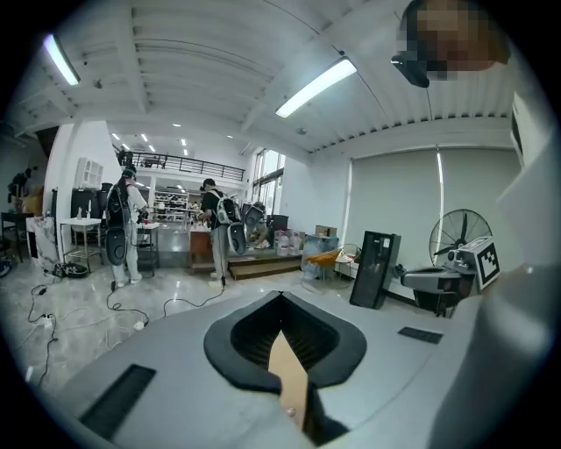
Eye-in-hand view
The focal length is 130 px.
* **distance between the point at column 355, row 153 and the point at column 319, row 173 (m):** 0.97
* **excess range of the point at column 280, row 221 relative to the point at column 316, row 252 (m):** 1.02
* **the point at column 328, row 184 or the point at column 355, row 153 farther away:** point at column 328, row 184
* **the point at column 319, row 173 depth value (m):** 3.07
